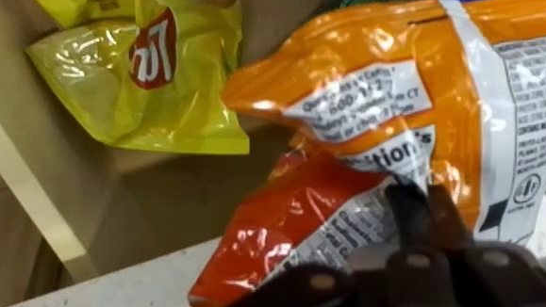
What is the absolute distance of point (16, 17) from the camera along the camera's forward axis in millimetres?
329

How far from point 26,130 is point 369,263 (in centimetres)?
19.5

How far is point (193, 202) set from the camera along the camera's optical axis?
412mm

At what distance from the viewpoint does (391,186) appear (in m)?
0.164

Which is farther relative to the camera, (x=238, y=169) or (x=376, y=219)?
(x=238, y=169)

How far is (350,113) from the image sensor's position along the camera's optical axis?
159 mm

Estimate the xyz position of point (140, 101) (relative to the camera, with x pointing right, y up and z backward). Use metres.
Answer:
(-0.063, 0.025, -0.331)

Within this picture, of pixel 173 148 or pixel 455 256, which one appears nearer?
pixel 455 256

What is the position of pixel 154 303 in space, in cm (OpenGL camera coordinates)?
(-4.7, -6.0, -27.7)

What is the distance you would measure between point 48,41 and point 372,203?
8.45 inches

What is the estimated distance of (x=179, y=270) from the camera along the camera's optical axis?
28.7 centimetres

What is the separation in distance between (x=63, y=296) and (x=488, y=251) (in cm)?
21.8

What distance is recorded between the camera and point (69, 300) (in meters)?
0.295

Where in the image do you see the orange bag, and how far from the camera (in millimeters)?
[466, 94], 162 millimeters

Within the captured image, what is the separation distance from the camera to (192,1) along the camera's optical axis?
30.9 centimetres

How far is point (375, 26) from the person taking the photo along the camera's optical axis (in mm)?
163

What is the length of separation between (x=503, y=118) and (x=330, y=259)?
54 millimetres

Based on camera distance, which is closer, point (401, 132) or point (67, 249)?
point (401, 132)
